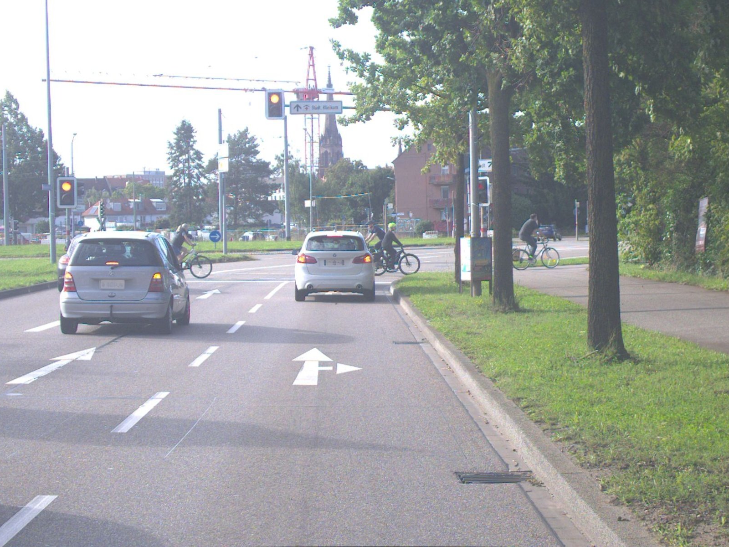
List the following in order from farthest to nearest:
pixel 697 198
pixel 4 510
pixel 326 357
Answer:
pixel 697 198 → pixel 326 357 → pixel 4 510

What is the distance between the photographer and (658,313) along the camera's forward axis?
83.2ft

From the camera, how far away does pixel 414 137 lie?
3590 centimetres

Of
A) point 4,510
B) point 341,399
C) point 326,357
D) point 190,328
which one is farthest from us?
point 190,328

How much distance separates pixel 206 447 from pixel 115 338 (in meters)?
11.5

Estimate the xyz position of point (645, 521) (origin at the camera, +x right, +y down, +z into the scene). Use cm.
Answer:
(139, 122, 772)

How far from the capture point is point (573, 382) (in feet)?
47.7

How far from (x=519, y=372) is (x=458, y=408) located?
4.38 feet

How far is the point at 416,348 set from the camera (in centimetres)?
2179

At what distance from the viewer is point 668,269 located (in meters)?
38.7

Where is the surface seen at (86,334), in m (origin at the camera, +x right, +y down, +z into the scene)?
(-4.15, 0.90, 23.34)

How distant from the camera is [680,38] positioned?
738 inches

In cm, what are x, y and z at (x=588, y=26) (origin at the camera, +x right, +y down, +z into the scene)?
(238, -261, 1654)

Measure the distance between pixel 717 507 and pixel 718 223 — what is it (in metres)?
26.4

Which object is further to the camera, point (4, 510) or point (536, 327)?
point (536, 327)

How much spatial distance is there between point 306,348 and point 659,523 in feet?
45.1

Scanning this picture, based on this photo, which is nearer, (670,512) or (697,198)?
(670,512)

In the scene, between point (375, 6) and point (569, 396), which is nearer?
point (569, 396)

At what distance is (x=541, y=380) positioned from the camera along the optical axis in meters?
14.6

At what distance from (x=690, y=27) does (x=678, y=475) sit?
1051 centimetres

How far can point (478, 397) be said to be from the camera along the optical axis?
15.1 meters

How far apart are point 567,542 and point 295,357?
1200cm

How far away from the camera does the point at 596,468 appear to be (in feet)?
31.0
